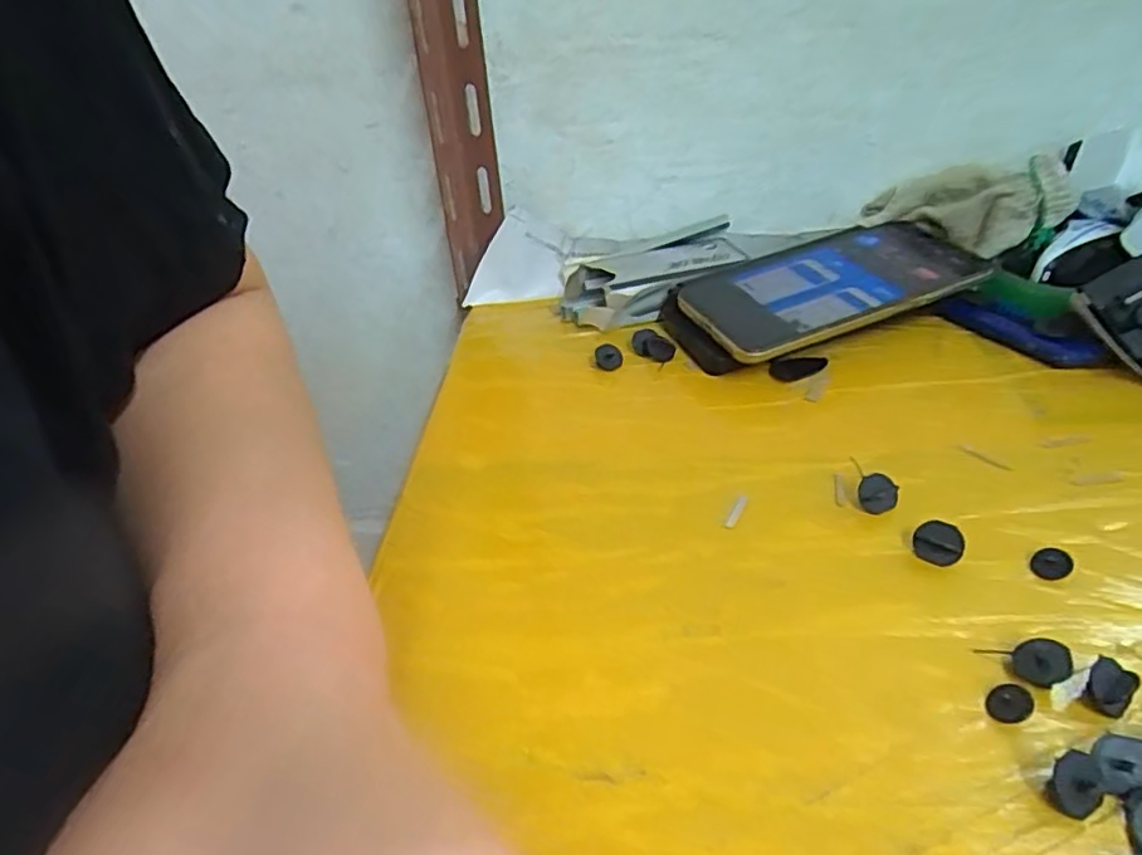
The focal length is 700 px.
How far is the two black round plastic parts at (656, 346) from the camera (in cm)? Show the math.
Edges: (631, 337), (675, 354)
Real size parallel to the image plane ≈ 2.8 cm
Size in pixels = √((675 - 631)² + (354 - 337)²) = 47 px
Distance = focal length × real size / size in pixels = 700 × 2.8 / 47 = 41.7 cm
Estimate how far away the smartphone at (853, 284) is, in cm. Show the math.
Edges: (703, 328), (960, 247)
Real size parallel to the image plane ≈ 16.2 cm
Size in pixels = √((960 - 703)² + (328 - 247)²) = 269 px
Distance = focal length × real size / size in pixels = 700 × 16.2 / 269 = 42.2 cm
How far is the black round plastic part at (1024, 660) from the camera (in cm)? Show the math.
Edges: (974, 649), (1073, 672)
Real size parallel to the image plane ≈ 3.4 cm
Size in pixels = √((1073 - 974)² + (672 - 649)²) = 102 px
Distance = focal length × real size / size in pixels = 700 × 3.4 / 102 = 23.3 cm
